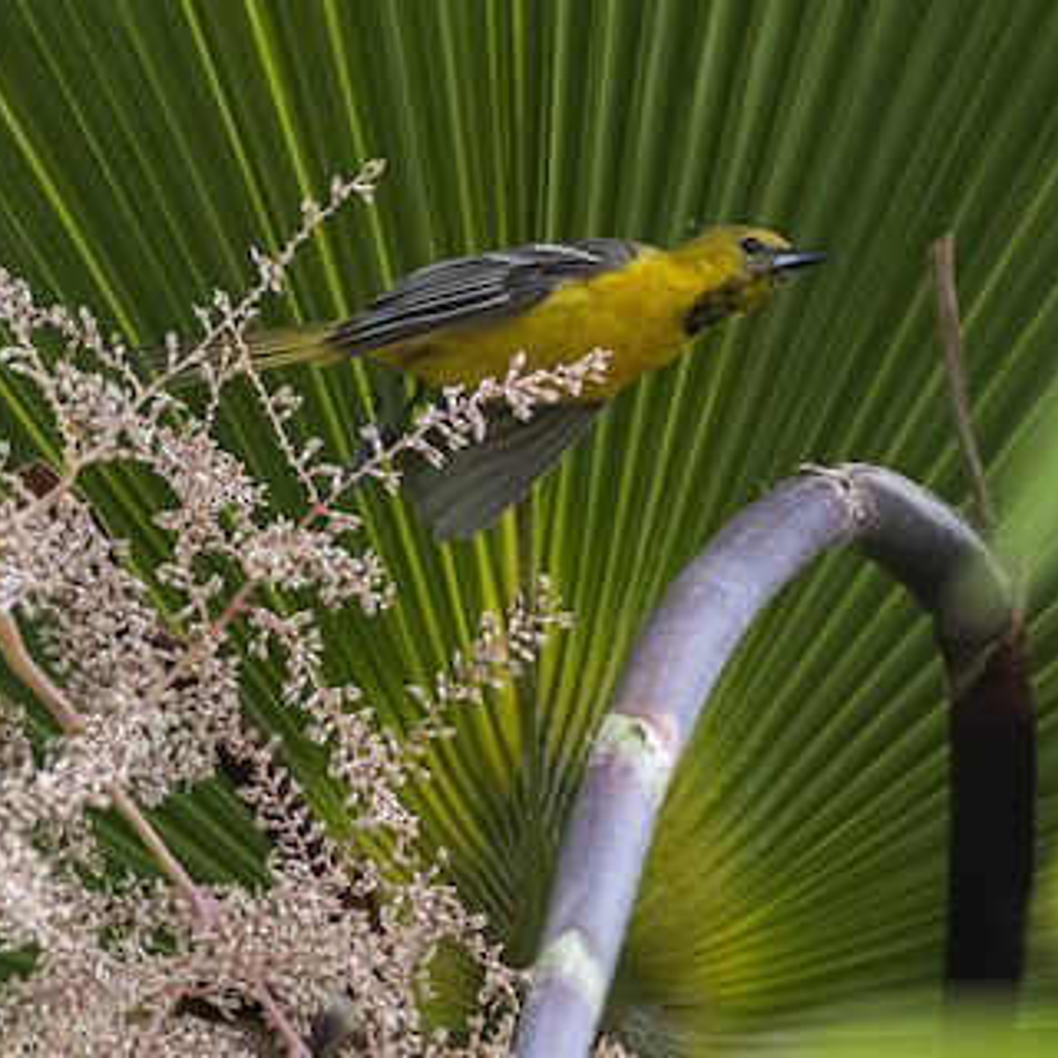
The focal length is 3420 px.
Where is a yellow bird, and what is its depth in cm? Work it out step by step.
Pixel: (547, 332)
Opposite edges: (262, 365), (811, 252)
Size in the image = √((811 - 262)² + (365 - 252)²) = 561 px
True size ≈ 16.7 cm
Depth = focal length · true size / size in the image = 3420 · 16.7 / 561 = 101.8 cm
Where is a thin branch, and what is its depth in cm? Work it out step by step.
Pixel: (957, 375)
Opposite edges: (937, 239), (986, 530)
Size in the image = √((986 - 937)² + (530 - 239)²) = 295 px
True size ≈ 6.9 cm
Depth = focal length · true size / size in the image = 3420 · 6.9 / 295 = 80.0 cm
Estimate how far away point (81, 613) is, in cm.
74.6
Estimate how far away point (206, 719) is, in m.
0.746
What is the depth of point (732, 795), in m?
0.991
